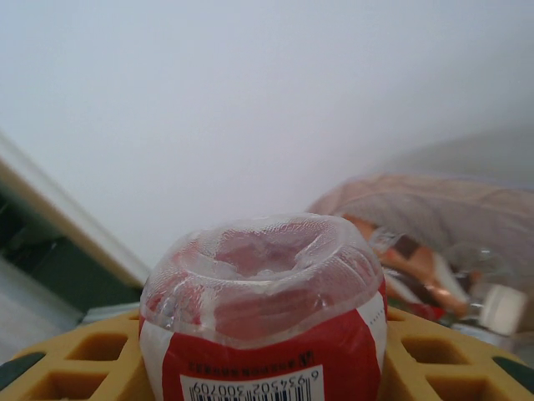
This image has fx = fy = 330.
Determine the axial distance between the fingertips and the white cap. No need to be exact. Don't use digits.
twelve centimetres
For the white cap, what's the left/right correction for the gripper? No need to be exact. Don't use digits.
right eighteen centimetres
